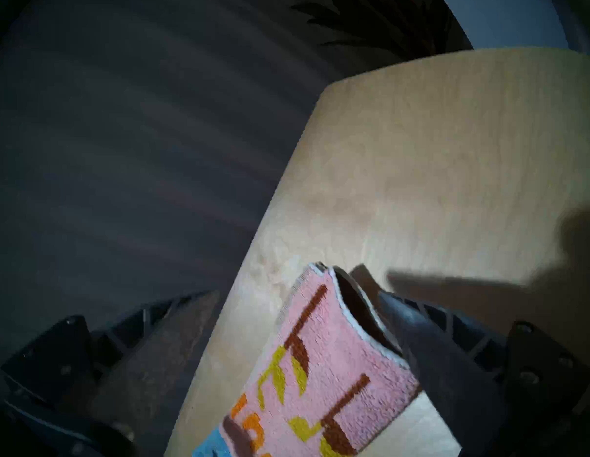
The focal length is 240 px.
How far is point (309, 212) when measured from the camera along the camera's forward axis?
0.320 m

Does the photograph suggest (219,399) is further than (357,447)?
Yes

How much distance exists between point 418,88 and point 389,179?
111mm

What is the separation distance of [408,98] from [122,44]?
2.800 ft

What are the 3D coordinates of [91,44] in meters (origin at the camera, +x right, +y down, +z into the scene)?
(-0.627, -0.563, 0.536)

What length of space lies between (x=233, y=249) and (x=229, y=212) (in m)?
0.163

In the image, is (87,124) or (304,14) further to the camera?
(304,14)

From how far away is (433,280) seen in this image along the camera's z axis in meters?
0.170

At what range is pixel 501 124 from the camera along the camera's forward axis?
0.156m

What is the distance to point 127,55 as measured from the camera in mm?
603

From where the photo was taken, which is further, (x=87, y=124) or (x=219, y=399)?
(x=87, y=124)

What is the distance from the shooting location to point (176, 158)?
30.52 inches

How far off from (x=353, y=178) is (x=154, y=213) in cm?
77.0

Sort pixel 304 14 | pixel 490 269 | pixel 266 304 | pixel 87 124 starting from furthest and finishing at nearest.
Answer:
pixel 304 14
pixel 87 124
pixel 266 304
pixel 490 269

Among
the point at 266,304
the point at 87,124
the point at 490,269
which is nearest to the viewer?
the point at 490,269

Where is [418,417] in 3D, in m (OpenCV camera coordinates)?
(0.081, 0.125, 0.133)

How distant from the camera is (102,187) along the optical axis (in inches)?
27.56

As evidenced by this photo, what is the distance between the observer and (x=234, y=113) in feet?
2.647

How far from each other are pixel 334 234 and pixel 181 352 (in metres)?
0.212

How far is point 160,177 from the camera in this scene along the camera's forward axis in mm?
773

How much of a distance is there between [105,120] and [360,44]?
884 mm

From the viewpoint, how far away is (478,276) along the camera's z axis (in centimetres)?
14.6

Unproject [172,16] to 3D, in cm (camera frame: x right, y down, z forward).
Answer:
(-39.1, -67.3, 61.5)
